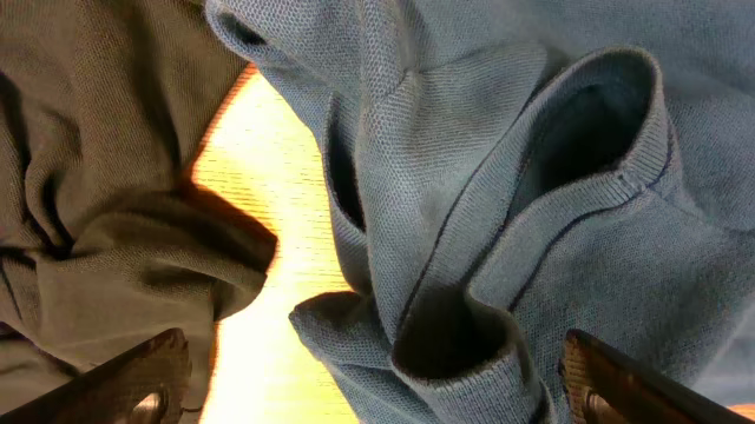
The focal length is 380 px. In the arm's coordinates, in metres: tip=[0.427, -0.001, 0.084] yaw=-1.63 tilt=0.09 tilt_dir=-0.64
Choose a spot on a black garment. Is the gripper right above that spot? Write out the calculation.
Black garment: at (126, 266)
Spot straight below the gripper: (371, 293)
Error right in the image ≈ -0.091 m
Error up in the image ≈ -0.004 m
Image right, in the arm's axes = (cos(yaw), sin(yaw)) = (cos(-1.63), sin(-1.63)) = (-0.059, -0.998)
Image up, in the arm's axes = (-sin(yaw), cos(yaw)) = (0.998, -0.059)
Move = error right × image right + error up × image up = -0.091 × (-0.059, -0.998) + (-0.004) × (0.998, -0.059) = (0.001, 0.091) m
Target = tip + move = (0.427, -0.001) + (0.001, 0.091) = (0.428, 0.090) m
Length of the move = √(0.001² + 0.091²) = 0.091 m
Lined up (within 0.02 m)? 0.091 ≥ 0.02, so no
